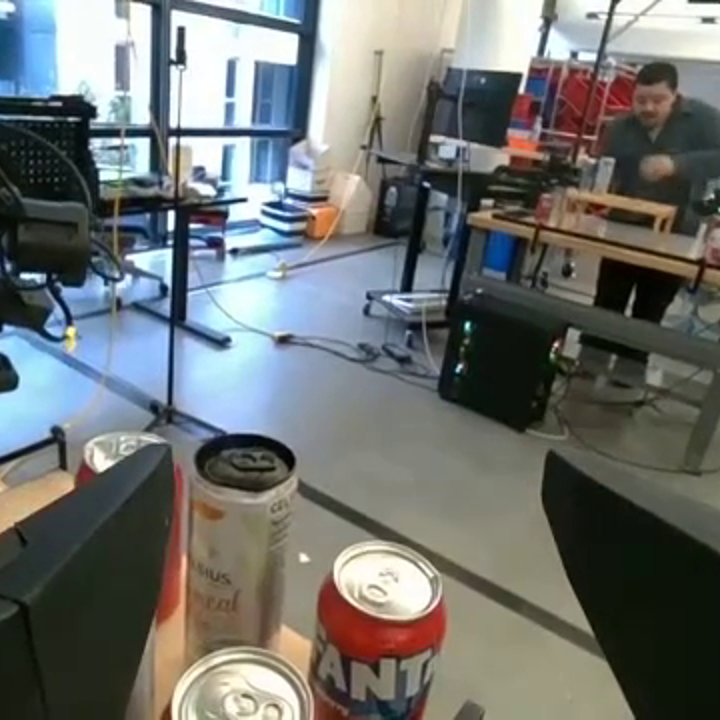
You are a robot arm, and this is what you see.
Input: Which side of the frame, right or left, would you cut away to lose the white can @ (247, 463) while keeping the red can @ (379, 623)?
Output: left
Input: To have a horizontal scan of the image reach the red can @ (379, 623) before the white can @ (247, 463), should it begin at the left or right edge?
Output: right
